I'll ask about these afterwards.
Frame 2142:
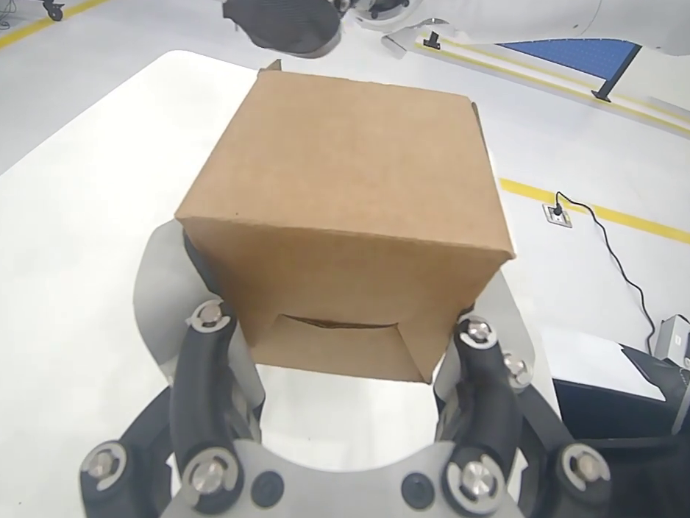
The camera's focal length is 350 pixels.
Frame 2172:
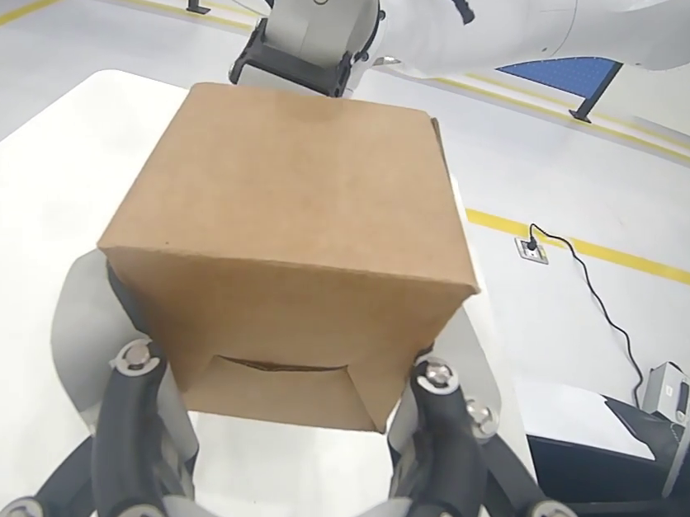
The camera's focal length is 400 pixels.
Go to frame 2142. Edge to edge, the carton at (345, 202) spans 8.1 centimeters.
